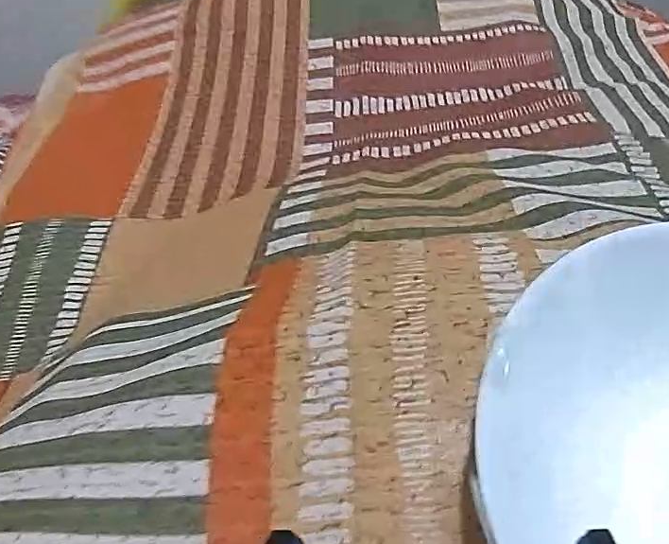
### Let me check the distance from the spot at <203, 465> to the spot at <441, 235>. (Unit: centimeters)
13.8

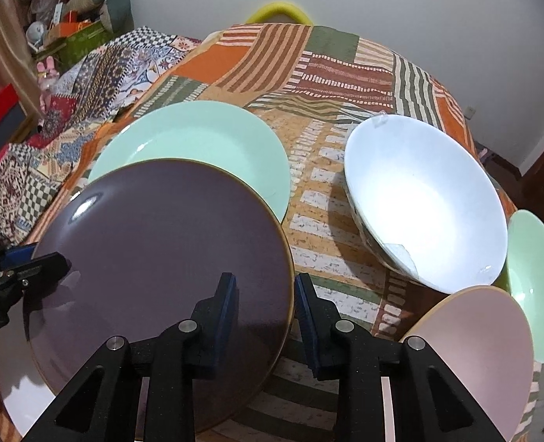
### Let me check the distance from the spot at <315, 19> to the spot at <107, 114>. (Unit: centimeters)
108.3

